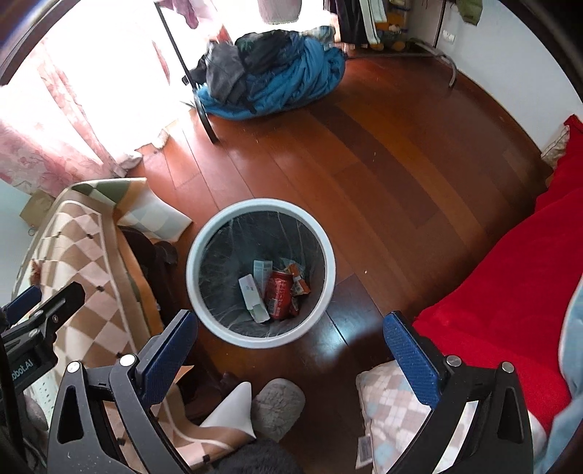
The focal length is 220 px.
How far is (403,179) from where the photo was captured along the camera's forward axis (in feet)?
2.145

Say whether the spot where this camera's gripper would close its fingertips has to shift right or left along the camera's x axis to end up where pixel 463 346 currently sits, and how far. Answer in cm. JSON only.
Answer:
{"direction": "right", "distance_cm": 25.4}

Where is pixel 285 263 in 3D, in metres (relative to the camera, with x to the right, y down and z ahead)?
(-0.013, 0.044, 0.618)

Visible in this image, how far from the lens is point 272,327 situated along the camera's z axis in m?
0.396

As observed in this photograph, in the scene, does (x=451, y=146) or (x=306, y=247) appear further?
(x=451, y=146)

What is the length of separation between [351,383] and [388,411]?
34.1 centimetres

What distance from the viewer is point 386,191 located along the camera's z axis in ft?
2.130

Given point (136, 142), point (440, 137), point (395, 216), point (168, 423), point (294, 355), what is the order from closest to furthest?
point (168, 423) < point (294, 355) < point (395, 216) < point (440, 137) < point (136, 142)

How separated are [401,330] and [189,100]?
1.206m

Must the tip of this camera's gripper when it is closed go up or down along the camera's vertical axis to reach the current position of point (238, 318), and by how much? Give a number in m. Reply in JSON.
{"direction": "down", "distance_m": 0.100}

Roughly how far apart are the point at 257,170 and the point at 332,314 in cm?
52.1

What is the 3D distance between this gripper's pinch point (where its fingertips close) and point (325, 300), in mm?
204

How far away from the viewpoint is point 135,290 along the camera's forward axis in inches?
14.60

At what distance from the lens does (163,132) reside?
2.725 ft

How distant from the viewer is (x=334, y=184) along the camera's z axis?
67.8 cm

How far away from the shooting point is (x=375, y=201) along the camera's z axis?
0.646 metres

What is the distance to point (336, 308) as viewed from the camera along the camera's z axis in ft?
1.886

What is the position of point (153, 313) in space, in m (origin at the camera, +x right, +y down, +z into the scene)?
(-0.285, 0.137, 0.393)

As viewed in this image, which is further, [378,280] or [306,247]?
[378,280]

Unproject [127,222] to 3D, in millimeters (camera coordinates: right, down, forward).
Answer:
(-439, -68, 491)

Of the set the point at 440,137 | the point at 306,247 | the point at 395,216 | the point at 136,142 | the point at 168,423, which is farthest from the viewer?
the point at 136,142

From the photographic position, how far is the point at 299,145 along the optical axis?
0.741 metres

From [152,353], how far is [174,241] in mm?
715

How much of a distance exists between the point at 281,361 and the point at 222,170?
2.156ft

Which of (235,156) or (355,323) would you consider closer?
(355,323)

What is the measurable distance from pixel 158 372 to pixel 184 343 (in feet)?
0.083

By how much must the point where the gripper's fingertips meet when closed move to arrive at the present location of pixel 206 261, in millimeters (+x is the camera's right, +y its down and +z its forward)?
(-155, -11, 267)
